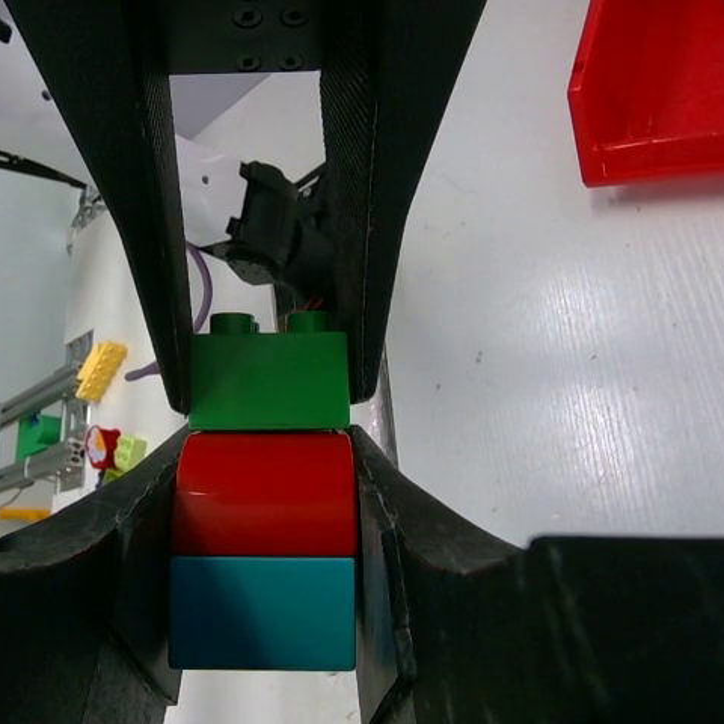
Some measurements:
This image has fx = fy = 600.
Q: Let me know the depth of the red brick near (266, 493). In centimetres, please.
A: about 10.2 cm
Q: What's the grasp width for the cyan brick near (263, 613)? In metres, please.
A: about 0.019 m
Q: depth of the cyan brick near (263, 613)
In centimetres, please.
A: about 9.8 cm
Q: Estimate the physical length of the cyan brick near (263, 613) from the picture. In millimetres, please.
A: about 31 mm
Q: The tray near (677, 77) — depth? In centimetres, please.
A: about 39.6 cm
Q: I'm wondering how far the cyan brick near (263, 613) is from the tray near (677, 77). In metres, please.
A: about 0.460 m
